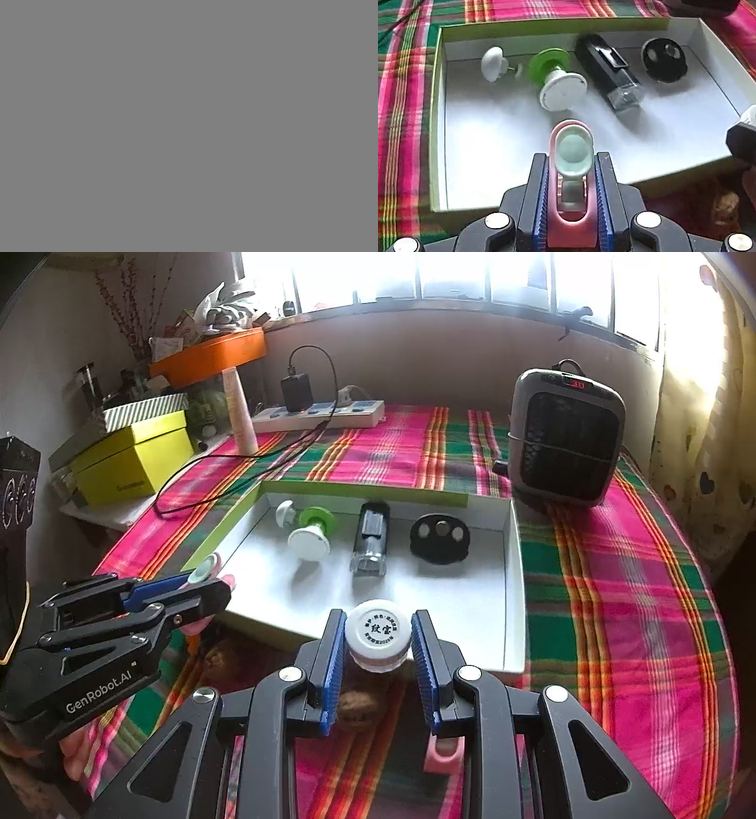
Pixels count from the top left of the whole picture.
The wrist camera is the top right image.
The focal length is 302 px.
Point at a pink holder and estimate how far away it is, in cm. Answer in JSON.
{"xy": [570, 179], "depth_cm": 10.5}
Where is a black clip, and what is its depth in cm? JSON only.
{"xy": [609, 71], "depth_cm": 22.2}
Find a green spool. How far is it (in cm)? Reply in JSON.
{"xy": [554, 71], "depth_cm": 20.3}
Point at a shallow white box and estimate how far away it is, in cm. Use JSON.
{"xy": [697, 34], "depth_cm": 28.1}
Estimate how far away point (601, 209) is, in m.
0.090
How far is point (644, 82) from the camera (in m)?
0.249
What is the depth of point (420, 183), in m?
0.160
